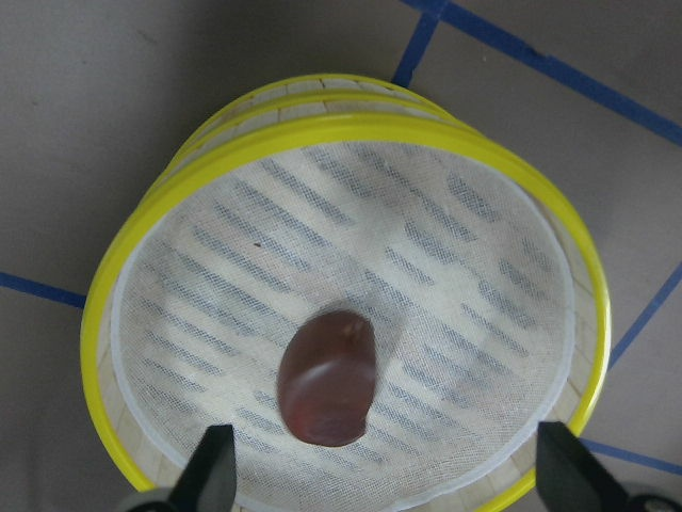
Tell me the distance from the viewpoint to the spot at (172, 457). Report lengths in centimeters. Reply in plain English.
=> The range from the camera to the spot at (172, 457) is 24.8 centimeters.
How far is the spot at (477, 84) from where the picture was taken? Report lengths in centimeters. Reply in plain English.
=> From where the picture was taken, the spot at (477, 84) is about 27.6 centimeters away.
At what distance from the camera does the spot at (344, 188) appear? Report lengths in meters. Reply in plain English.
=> From where the picture was taken, the spot at (344, 188) is about 0.203 meters away.
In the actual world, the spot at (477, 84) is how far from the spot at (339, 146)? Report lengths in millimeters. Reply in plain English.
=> The distance of the spot at (477, 84) from the spot at (339, 146) is about 124 millimeters.
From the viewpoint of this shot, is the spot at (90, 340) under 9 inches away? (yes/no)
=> yes
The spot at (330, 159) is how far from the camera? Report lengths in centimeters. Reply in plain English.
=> Along the camera's viewing axis, the spot at (330, 159) is 19.7 centimeters out.
